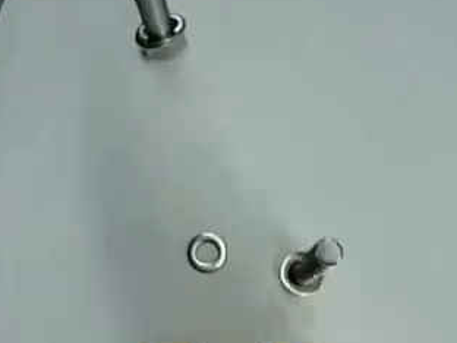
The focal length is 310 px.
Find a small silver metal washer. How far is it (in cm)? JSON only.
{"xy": [207, 238], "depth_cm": 15.1}
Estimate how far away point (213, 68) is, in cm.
18.9
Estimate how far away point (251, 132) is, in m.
0.169
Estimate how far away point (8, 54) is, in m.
0.235
